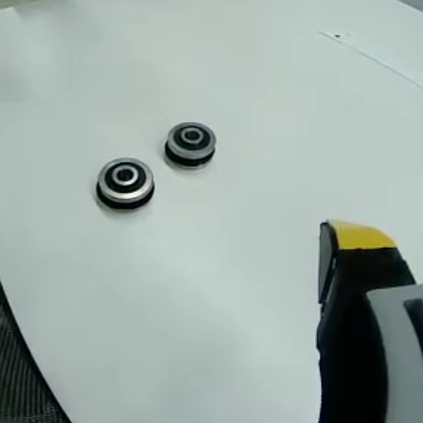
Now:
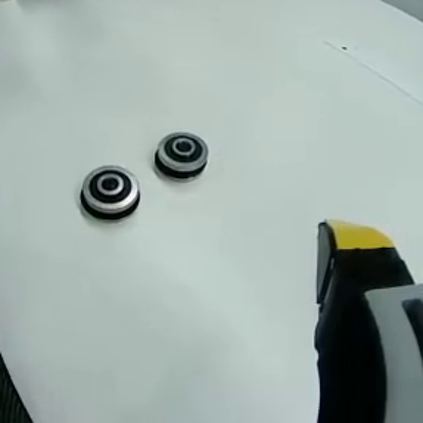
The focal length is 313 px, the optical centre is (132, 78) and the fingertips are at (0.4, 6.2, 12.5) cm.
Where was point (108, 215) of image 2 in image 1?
[124, 205]
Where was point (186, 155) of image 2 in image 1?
[195, 143]
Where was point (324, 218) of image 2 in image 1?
[327, 218]
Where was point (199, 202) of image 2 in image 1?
[210, 190]
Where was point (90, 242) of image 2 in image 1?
[104, 235]
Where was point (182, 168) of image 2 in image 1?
[191, 156]
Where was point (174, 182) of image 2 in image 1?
[185, 170]
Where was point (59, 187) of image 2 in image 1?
[73, 181]
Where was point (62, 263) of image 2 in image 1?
[81, 255]
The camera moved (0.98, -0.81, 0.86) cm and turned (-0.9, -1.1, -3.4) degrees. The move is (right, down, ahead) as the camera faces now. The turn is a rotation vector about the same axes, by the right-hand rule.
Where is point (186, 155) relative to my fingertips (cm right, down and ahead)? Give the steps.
Match in image 1: (195, 143)
Lens distortion: small
Corrected for the turn = (195, 143) rotated by (0.9, 1.1, 3.4) degrees = (197, 142)
Parallax in y = 142 - 155 = -13 px
Pixels from centre = 142 - 78 = 64 px
Depth = (focal length * move down - pixels from centre * move ahead) / parallax = (313 * (-0.81) - 64 * 0.86) / (-13) = (-253.53 - 55.04) / (-13) = -308.57 / (-13) = 23.7 cm
Right of the camera ≈ 4.3 cm
Down from the camera ≈ 6.1 cm
Offset = (right, down, depth) - fingertips = (4.3, 6.1, 23.7) - (0.4, 6.2, 12.5) = (3.9, -0.1, 11.2) cm
Would the fingertips close on that exact spot? no
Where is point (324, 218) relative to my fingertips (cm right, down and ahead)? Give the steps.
Match in image 1: (327, 218)
Lens distortion: too large to triangulate
Depth ≈ 20.2 cm
Right of the camera ≈ 15.8 cm
Down from the camera ≈ 11.6 cm
Offset = (right, down, depth) - fingertips = (15.8, 11.6, 20.2) - (0.4, 6.2, 12.5) = (15.4, 5.4, 7.7) cm
Would the fingertips close on that exact spot? no
